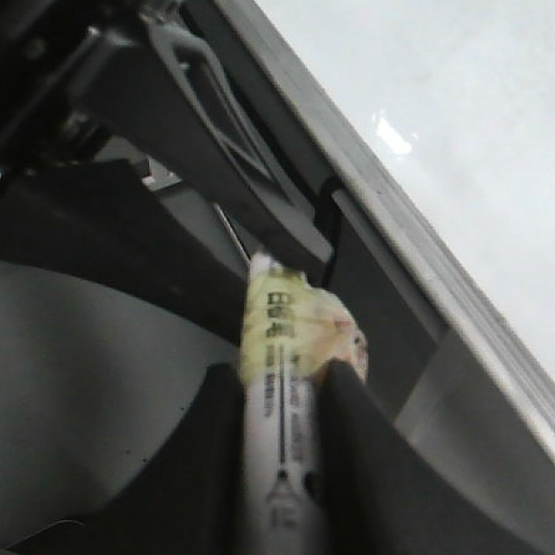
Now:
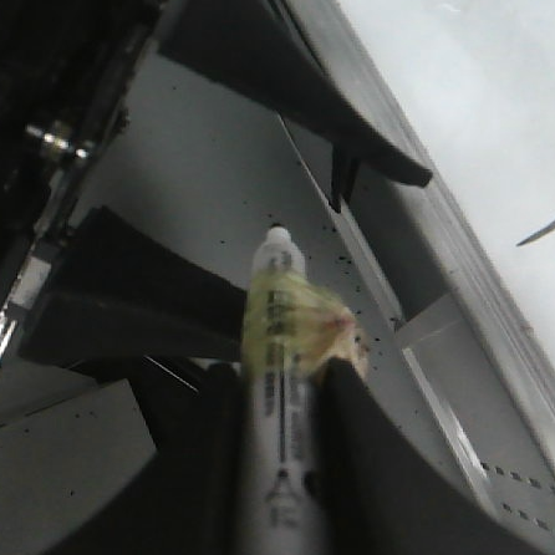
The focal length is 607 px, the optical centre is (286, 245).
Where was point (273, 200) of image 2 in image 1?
hidden
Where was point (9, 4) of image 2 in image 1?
moved
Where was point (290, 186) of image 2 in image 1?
hidden
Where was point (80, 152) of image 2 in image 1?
moved
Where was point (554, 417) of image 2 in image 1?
[533, 393]
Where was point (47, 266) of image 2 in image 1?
moved
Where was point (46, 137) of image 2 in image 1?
moved
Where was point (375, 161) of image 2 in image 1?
moved
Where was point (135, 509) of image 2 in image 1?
on the gripper
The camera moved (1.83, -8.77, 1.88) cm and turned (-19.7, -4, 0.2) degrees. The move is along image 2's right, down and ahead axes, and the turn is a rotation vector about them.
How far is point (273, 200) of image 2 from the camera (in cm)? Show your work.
In image 1: hidden, so can't triangulate
Estimated depth ≈ 117.8 cm
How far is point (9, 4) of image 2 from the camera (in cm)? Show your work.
In image 1: it moved, so can't triangulate
Estimated depth ≈ 10.5 cm
